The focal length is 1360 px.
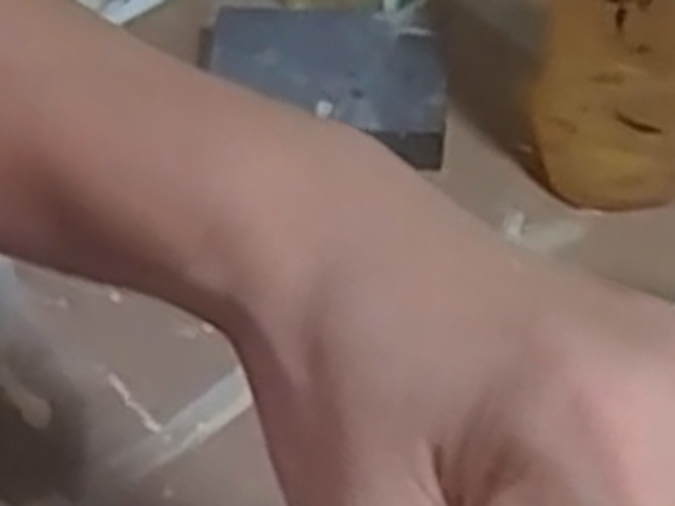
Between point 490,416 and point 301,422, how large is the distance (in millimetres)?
39

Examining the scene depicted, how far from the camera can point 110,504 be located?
480 millimetres

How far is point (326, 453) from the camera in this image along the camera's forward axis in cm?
20.8

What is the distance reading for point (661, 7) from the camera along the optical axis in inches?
17.76

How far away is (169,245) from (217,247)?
0.012 meters

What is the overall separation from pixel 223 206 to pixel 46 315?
30.1cm

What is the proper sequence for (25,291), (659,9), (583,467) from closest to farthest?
(583,467) → (659,9) → (25,291)

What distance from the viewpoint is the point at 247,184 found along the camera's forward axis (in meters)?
0.240

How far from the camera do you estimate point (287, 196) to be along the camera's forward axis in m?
0.232

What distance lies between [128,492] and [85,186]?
246mm

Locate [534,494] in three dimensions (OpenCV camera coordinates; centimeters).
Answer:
(2.6, 3.1, 18.3)

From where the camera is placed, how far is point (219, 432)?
1.624ft

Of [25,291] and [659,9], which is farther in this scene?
[25,291]

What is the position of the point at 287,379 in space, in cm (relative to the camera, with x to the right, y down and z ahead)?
(-0.8, 2.0, 22.1)

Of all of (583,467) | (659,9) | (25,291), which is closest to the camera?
(583,467)

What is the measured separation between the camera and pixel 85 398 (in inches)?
19.83

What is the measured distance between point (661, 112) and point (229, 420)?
192 millimetres

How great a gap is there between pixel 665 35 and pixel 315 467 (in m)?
0.293

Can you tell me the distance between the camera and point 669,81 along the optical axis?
0.477 meters

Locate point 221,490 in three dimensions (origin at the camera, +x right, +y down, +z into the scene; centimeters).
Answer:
(-4.1, 8.2, 48.2)

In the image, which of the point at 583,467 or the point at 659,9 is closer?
the point at 583,467

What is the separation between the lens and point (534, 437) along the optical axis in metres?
0.182
